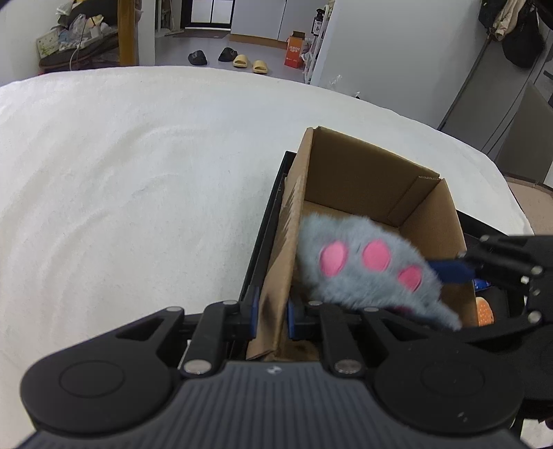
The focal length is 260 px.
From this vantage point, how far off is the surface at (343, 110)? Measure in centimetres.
49.6
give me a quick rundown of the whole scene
A black gripper is at an open brown box on a white table, with a grey soft-looking item with pink spots at the box. Some small colorful items are partly visible behind the gripper on the right. In the background there are shoes on the floor and a bag at the far left edge of the table.
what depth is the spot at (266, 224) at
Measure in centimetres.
26.3
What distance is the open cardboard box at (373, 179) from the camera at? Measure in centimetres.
25.4
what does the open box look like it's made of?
It looks like brown cardboard.
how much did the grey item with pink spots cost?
Can't tell from the photo.
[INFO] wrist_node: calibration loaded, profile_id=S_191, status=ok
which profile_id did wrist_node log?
The logged profile_id is S_191.
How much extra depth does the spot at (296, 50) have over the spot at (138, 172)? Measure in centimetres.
135.8
